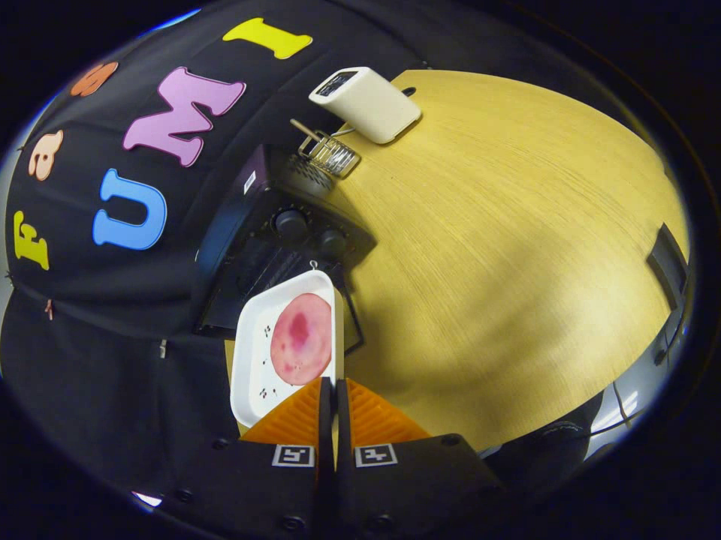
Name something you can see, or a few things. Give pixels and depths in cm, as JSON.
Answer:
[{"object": "toaster oven", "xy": [279, 240], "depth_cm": 28.5}, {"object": "food", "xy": [301, 339], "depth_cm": 18.4}]

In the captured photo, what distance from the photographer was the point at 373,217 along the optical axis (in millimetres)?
394

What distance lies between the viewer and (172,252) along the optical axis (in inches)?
28.72

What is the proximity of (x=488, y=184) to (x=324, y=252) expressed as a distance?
235mm

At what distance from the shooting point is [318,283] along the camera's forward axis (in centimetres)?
19.3

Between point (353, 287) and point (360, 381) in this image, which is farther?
point (353, 287)

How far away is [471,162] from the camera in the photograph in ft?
0.938

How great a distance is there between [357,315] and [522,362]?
23.4cm

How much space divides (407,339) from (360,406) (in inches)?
7.67

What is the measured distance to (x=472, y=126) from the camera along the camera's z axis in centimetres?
29.1

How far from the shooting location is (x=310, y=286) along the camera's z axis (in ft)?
0.660

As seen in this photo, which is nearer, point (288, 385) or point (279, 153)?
point (288, 385)

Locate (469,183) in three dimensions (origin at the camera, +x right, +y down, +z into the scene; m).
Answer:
(0.145, -0.131, 0.284)

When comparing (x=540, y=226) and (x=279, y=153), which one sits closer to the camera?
(x=540, y=226)

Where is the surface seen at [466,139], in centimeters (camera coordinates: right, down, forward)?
(16.4, -22.7, 29.7)

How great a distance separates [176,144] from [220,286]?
0.618 metres

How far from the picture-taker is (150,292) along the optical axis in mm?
770

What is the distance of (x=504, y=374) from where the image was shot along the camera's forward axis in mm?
194
